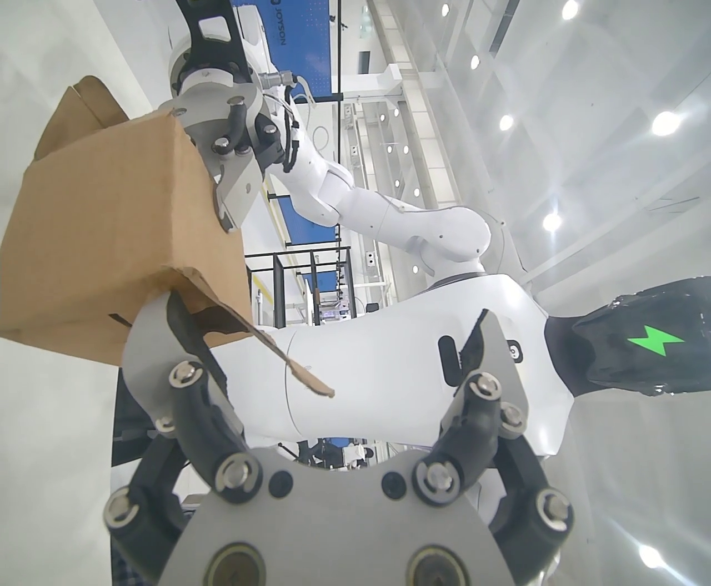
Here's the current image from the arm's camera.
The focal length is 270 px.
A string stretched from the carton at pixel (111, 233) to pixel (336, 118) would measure 3.71 meters.
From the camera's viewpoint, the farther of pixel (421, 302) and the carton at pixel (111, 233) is pixel (421, 302).
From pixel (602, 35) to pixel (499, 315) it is 4.77 meters.
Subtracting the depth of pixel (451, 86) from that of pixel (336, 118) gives -1.59 meters.
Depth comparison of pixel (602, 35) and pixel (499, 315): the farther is pixel (602, 35).
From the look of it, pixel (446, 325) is 0.39 meters from the camera.
